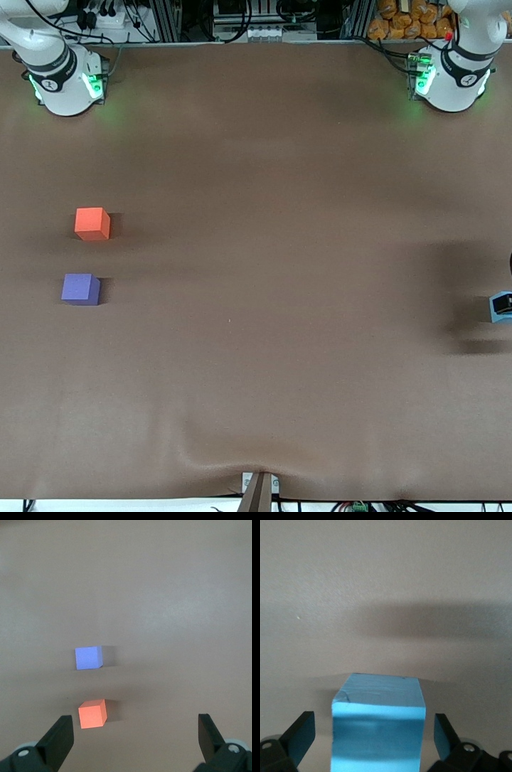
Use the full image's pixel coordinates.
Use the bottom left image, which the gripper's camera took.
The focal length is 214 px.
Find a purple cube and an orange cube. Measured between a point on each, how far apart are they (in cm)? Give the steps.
Purple cube: pixel (89, 657), depth ≈ 58.0 cm
Orange cube: pixel (93, 713), depth ≈ 59.2 cm
Difference across the image ≈ 15.9 cm
Depth difference = 59.2 - 58.0 = 1.2 cm
Distance = √(difference across the image² + depth difference²) = √(15.9² + 1.2²) = 15.9 cm
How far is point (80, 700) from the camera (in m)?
0.649
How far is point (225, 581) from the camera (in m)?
0.630
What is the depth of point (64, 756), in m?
0.134
